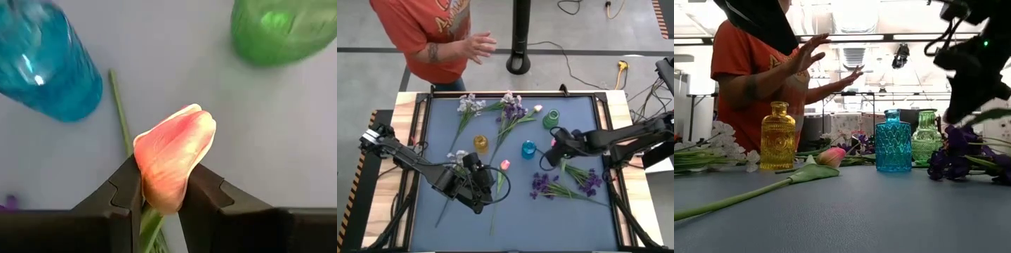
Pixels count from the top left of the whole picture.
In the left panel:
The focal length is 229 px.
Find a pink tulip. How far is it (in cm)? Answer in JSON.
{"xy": [173, 165], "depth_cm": 8.6}
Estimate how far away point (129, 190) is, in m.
0.07
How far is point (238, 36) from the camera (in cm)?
18.0
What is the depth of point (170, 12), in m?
0.22
